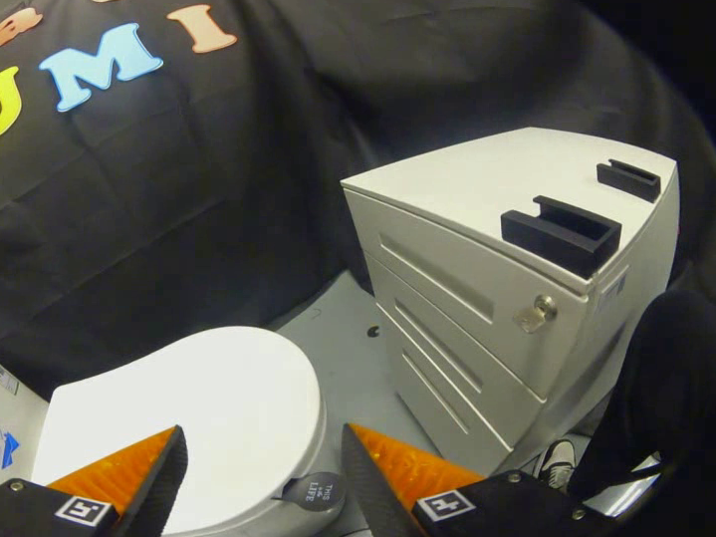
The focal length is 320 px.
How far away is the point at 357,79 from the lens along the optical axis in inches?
31.18

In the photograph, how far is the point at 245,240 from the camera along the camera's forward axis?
109.1 centimetres

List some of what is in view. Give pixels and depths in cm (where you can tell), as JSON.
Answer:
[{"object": "closed white plastic toilet lid", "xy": [194, 410], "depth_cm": 33.7}, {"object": "draped black cloth wall", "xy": [99, 211], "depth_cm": 73.7}, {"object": "white metal drawer cabinet", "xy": [499, 293], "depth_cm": 25.0}, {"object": "dark round tag", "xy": [315, 491]}, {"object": "floor", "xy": [345, 362], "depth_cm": 104.6}]

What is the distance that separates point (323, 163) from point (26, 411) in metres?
1.197

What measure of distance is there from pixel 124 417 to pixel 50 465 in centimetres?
17.1

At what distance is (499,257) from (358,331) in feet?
3.243

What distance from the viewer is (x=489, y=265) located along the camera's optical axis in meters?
0.249

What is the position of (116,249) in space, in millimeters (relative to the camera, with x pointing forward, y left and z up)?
(807, 755, 83)

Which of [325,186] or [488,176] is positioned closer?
[488,176]

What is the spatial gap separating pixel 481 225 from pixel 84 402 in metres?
0.620

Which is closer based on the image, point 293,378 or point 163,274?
point 293,378

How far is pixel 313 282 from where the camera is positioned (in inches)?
54.40

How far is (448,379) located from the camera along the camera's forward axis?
418 millimetres

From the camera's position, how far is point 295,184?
1.141 meters

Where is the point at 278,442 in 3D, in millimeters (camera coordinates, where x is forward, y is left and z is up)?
(279, 70, -207)

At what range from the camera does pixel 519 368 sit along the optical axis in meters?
0.250

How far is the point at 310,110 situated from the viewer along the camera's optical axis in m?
0.989

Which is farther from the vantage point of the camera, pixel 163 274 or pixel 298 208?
pixel 298 208
